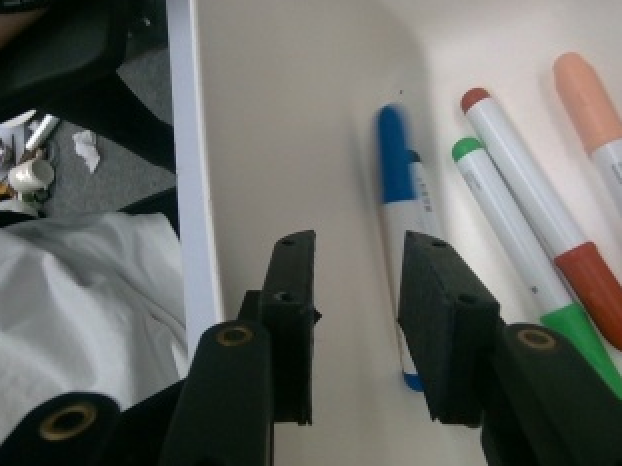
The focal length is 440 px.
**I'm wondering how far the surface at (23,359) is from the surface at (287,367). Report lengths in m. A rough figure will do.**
0.35 metres.

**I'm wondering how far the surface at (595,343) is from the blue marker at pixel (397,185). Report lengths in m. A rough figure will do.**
0.11 metres.

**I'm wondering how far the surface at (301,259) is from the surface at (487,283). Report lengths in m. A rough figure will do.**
0.14 metres.

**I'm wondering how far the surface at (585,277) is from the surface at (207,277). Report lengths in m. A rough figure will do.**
0.21 metres.

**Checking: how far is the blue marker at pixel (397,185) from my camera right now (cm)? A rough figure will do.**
21 centimetres.

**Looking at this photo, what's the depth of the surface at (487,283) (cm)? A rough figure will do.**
21 centimetres.

